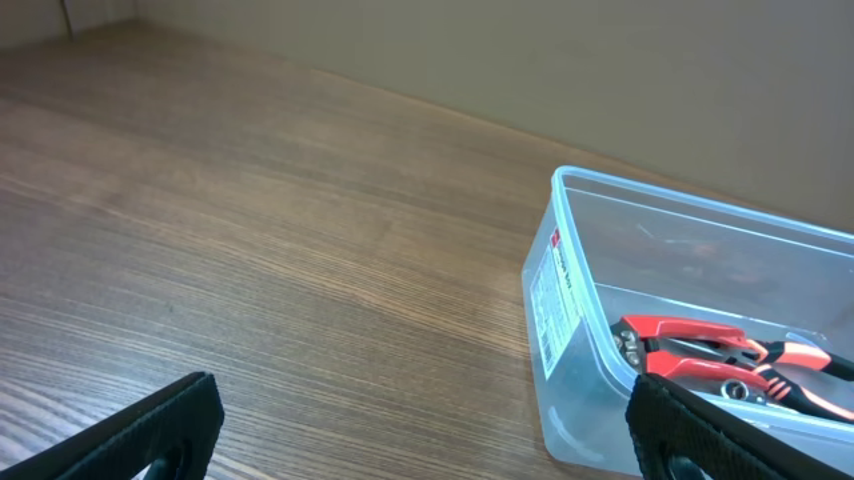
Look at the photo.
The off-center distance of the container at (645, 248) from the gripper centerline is 0.18 m to the right.
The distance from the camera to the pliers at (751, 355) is 0.33 m.
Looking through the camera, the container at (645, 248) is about 0.36 m away.
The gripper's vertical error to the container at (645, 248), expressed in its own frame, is 0.09 m down.
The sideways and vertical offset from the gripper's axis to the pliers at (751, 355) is 0.25 m to the right and 0.16 m down.
